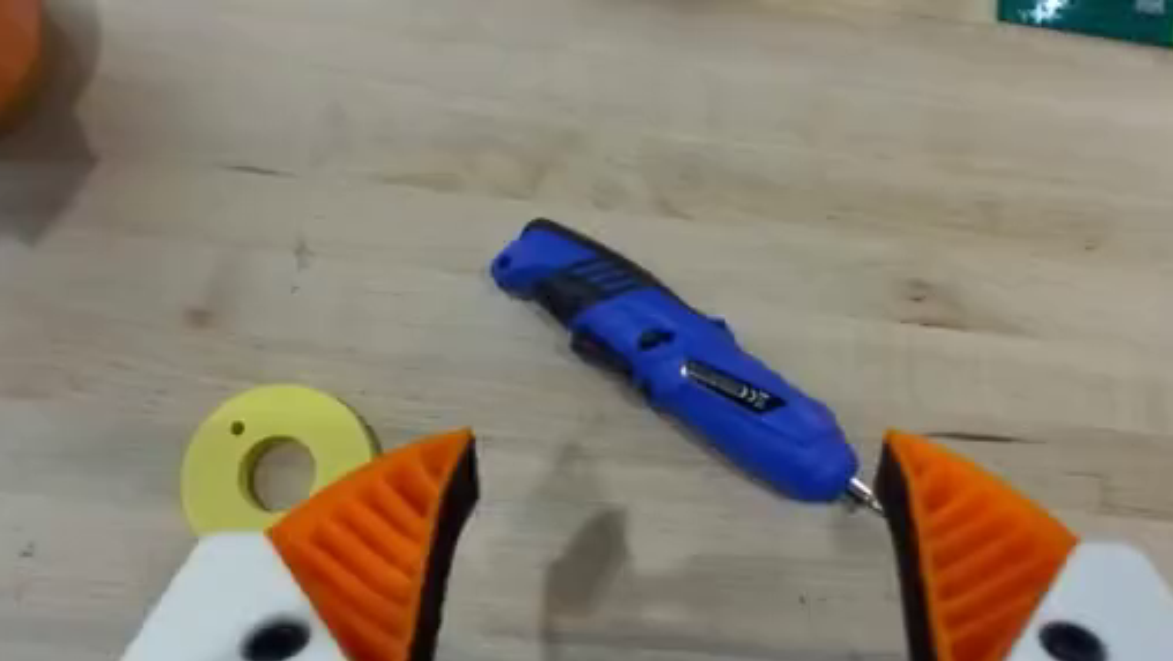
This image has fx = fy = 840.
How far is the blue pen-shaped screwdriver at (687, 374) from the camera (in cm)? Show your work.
Physical size ~ 5.2 cm
Edges: (662, 410), (724, 324)
Size in the image = sqrt((724 - 662)**2 + (410 - 324)**2) = 106 px
Distance = focal length * physical size / size in the image = 840 * 5.2 / 106 = 41.2 cm
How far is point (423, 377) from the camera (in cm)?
43.7
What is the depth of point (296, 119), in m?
0.46
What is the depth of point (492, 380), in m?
0.44
